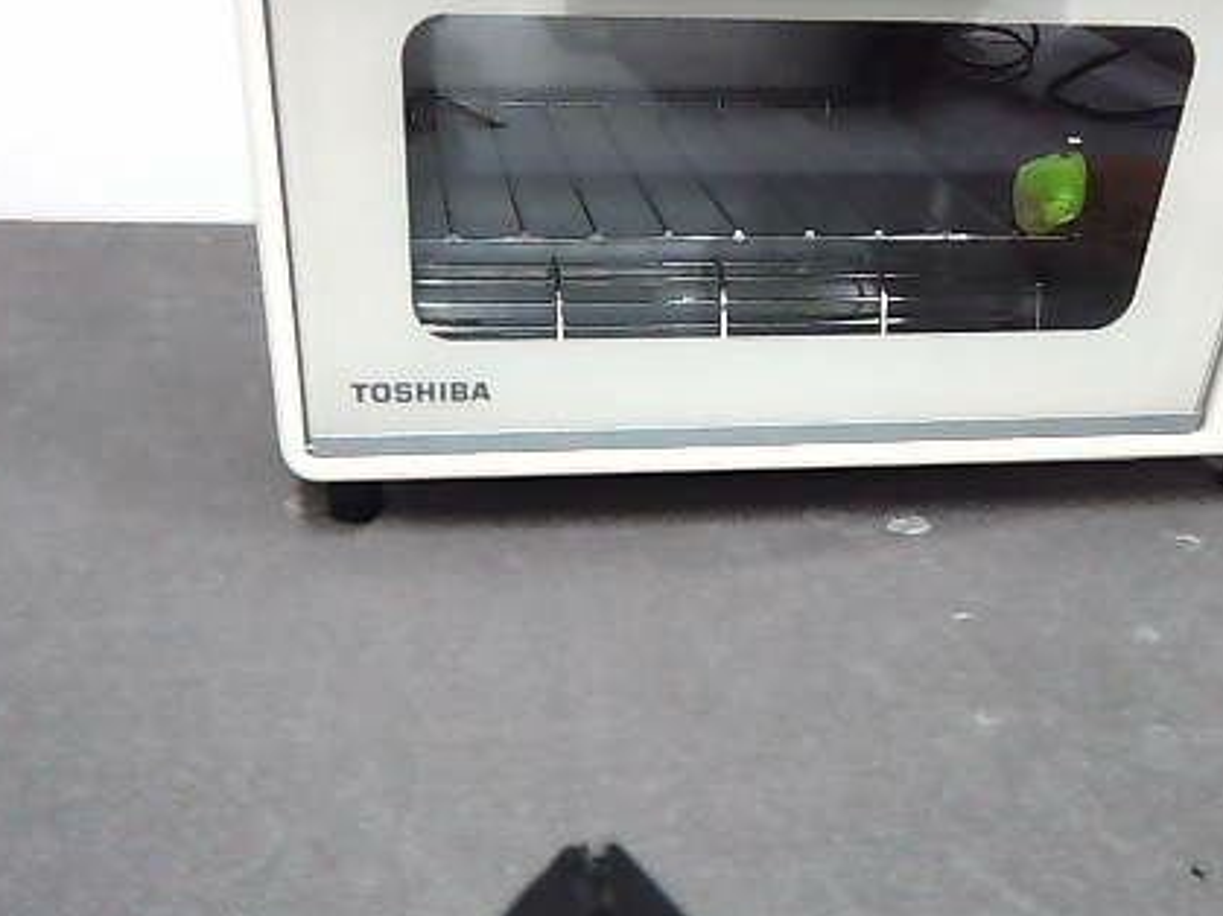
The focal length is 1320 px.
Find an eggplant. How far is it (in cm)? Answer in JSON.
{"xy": [1049, 193], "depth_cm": 39.7}
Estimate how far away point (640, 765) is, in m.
0.338
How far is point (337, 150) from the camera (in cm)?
35.6
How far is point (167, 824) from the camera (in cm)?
31.5
